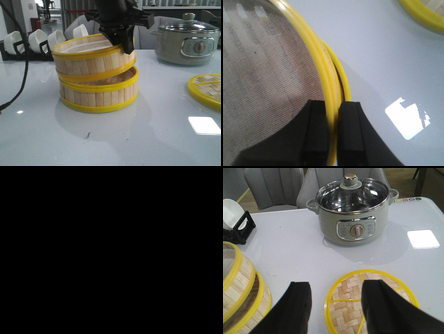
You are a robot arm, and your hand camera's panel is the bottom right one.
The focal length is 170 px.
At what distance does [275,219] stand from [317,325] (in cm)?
52.8

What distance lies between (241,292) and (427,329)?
1.181 ft

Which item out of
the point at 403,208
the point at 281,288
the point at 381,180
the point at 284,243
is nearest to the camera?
the point at 281,288

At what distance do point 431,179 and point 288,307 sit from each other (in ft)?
5.485

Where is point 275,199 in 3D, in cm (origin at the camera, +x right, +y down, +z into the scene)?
(-49.1, -41.6, 148.2)

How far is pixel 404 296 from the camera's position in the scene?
408 mm

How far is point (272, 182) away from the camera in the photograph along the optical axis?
138.8cm

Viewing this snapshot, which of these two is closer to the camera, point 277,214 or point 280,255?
point 280,255

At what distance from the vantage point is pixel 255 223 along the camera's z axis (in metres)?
0.761

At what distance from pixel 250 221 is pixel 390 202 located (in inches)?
21.51

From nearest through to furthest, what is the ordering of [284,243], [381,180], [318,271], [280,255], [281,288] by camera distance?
[281,288] → [318,271] → [280,255] → [284,243] → [381,180]

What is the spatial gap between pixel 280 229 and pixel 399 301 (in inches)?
26.79

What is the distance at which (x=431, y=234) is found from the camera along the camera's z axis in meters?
0.589

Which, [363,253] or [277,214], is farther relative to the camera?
[277,214]

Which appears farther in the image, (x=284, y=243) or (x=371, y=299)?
(x=284, y=243)

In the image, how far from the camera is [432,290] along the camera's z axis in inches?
17.15

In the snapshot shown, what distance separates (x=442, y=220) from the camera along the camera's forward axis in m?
0.635

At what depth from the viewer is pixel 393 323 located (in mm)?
75

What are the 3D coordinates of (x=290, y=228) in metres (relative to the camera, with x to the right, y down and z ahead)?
(-0.172, -0.076, 0.705)

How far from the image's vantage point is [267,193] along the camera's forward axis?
1.437 meters

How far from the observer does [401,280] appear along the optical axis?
0.469m

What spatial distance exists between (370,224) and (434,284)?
0.232m

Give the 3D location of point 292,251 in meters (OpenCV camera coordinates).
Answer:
(-0.142, 0.016, 0.601)
